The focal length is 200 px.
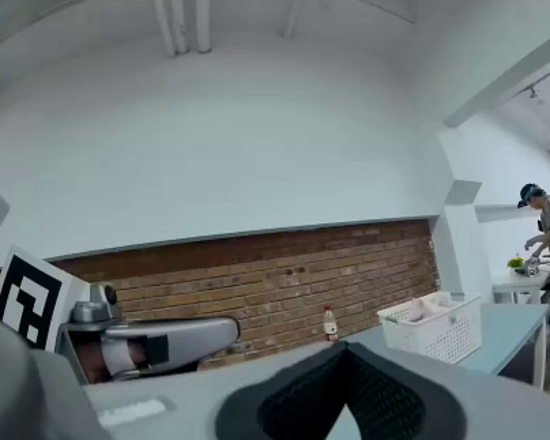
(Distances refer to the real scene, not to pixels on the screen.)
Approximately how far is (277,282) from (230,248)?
308mm

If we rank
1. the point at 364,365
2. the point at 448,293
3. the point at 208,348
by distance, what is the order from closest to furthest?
the point at 364,365 < the point at 208,348 < the point at 448,293

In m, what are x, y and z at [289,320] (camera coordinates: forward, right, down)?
(1.050, 0.055, 0.542)

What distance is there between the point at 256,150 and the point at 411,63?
1.688m

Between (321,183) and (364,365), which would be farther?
(321,183)

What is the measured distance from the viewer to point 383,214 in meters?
1.134

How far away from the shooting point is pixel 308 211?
1.090m

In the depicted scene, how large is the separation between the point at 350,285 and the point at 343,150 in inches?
33.43

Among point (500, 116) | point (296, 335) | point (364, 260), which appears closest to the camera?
point (296, 335)

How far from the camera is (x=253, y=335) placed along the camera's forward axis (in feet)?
3.338

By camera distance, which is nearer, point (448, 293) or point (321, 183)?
point (448, 293)

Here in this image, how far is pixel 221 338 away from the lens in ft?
0.500

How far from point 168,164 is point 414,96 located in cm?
196.0

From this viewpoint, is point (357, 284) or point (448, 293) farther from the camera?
point (357, 284)

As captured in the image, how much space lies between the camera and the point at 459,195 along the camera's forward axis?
44.02 inches

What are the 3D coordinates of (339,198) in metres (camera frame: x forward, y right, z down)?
(1.133, 0.361, -0.130)

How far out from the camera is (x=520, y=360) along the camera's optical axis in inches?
21.96

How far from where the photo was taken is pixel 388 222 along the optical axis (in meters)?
1.274

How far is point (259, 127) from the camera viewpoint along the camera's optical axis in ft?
3.961

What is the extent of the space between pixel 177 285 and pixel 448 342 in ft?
4.029

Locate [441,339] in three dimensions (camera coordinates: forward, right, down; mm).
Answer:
(433, 497, 380)

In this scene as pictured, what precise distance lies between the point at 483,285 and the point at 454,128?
1333 millimetres

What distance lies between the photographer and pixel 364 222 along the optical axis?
1168 millimetres
